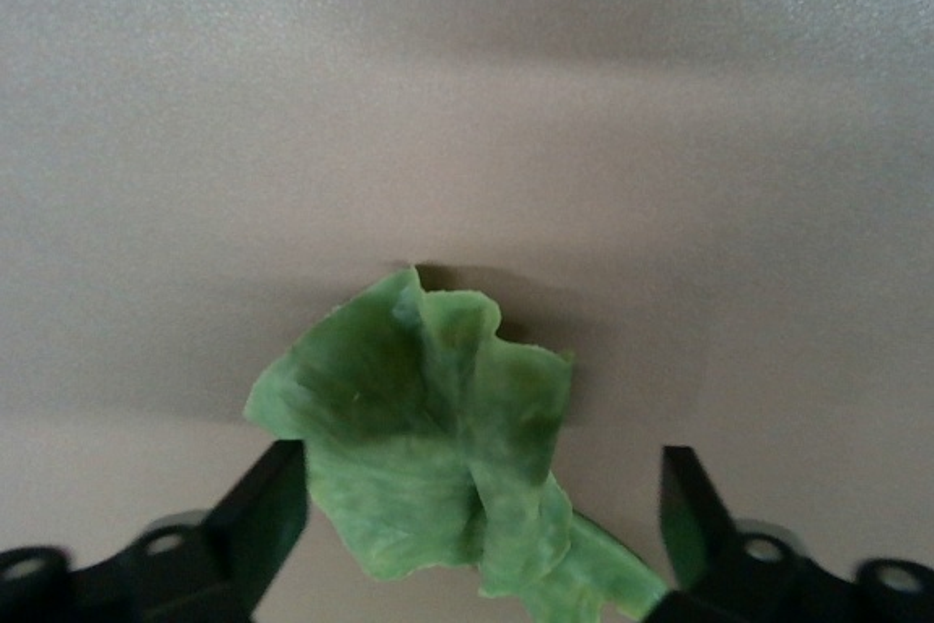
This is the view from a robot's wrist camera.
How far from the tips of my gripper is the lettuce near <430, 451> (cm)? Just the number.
1.7
